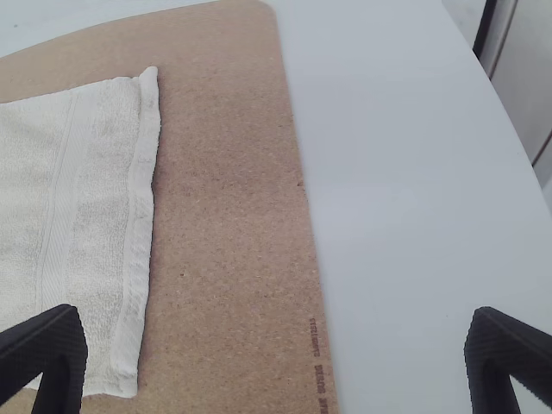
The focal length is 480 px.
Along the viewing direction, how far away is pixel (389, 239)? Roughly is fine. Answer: 305 mm
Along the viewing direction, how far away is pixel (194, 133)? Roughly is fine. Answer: 351 mm
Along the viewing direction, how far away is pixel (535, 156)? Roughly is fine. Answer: 848 mm
